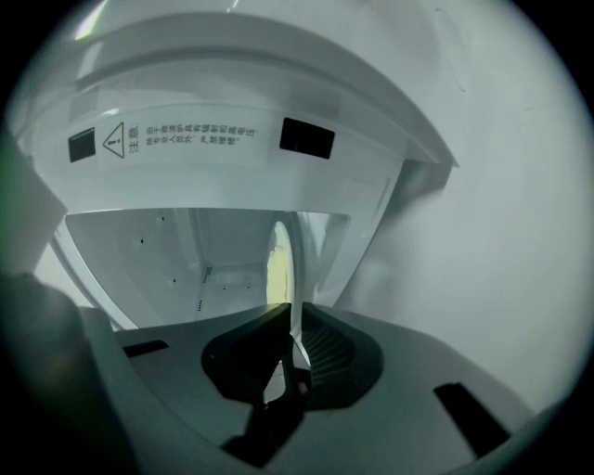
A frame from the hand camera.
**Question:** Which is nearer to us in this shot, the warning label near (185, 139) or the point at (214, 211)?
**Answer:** the warning label near (185, 139)

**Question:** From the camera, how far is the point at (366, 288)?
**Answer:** 12.1 cm

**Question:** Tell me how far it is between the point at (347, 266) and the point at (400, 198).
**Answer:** 6.7 cm

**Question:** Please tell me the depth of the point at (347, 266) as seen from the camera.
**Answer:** 11.1 cm

